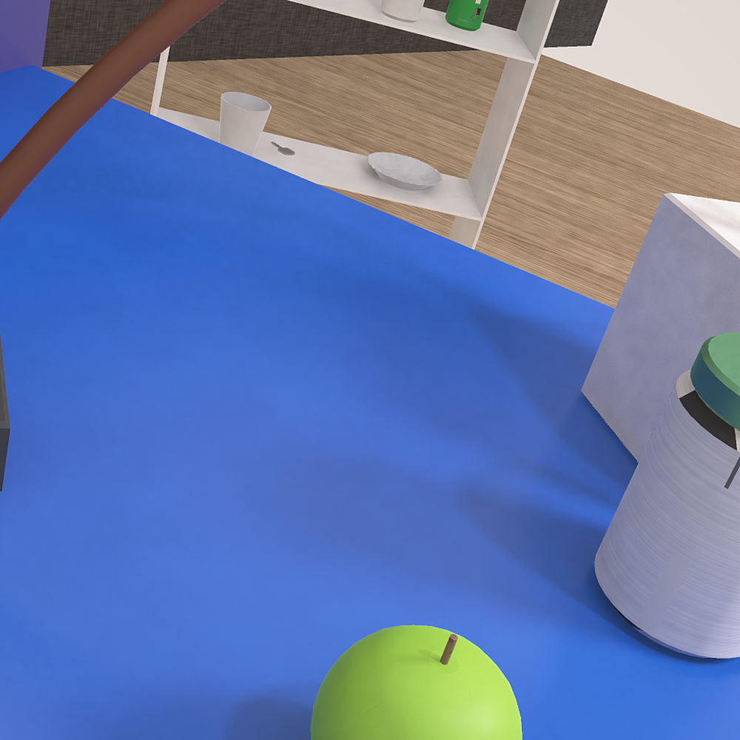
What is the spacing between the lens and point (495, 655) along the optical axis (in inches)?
17.44

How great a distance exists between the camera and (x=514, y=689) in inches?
16.92

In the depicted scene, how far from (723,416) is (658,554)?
2.53 inches

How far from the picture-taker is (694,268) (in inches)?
22.17

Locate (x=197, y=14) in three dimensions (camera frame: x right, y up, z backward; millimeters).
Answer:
(-64, 131, -425)

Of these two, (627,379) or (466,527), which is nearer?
(466,527)

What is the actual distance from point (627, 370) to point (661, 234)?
0.073m

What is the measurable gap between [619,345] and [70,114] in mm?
321

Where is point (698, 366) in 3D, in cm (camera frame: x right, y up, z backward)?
(12.7, 0.1, -44.7)

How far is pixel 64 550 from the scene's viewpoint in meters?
0.430

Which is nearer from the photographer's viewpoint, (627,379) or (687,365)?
(687,365)

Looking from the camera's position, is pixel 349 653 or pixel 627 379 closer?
pixel 349 653

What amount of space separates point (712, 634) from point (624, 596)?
0.037 meters

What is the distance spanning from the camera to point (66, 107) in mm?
423

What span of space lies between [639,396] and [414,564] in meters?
0.183

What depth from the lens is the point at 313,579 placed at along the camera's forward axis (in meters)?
0.453

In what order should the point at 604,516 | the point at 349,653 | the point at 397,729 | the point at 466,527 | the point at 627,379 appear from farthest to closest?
the point at 627,379
the point at 604,516
the point at 466,527
the point at 349,653
the point at 397,729

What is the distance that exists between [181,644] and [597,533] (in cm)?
21.5

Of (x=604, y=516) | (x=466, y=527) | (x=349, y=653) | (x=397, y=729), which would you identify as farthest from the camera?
(x=604, y=516)

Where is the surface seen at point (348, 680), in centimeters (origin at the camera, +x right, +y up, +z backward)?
(-0.6, -9.2, -34.2)

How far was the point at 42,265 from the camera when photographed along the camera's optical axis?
611 millimetres

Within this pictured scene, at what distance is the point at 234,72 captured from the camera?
352.0cm

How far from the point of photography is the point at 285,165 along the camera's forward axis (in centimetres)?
208.6
